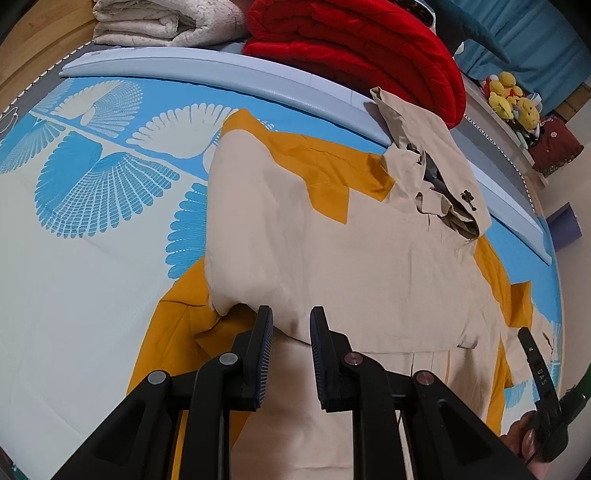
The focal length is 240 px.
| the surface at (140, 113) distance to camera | 29.1 cm |
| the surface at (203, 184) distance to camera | 27.0 cm |
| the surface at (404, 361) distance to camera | 23.7 cm |
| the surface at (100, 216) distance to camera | 21.2 cm |
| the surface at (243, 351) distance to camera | 8.6 cm |
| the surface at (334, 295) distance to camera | 24.1 cm |
